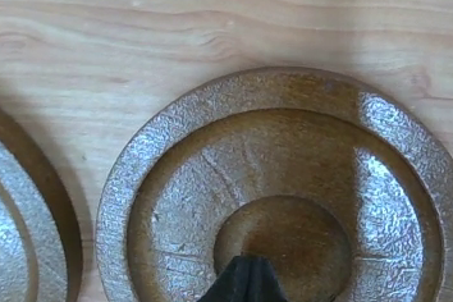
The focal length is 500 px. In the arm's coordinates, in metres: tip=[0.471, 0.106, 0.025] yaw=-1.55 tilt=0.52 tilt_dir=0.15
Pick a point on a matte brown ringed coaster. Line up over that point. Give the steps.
Matte brown ringed coaster: pixel (298, 169)
Going straight down, the gripper lands at: (252, 261)
Offset right in the picture ≈ 0.014 m
Offset up in the picture ≈ 0.033 m
Picture right, in the arm's axes = (cos(yaw), sin(yaw)) = (cos(-1.55), sin(-1.55)) = (0.021, -1.000)
Picture up, in the arm's axes = (-sin(yaw), cos(yaw)) = (1.000, 0.021)
Move = offset right * picture right + offset up * picture up = 0.014 * (0.021, -1.000) + 0.033 * (1.000, 0.021) = (0.033, -0.013) m
Target = tip + move = (0.471, 0.106) + (0.033, -0.013) = (0.504, 0.093) m
Distance to move = sqrt(0.033^2 + (-0.013)^2) = 0.035 m
Lined up already (within 0.02 m)? 0.035 >= 0.02, so no
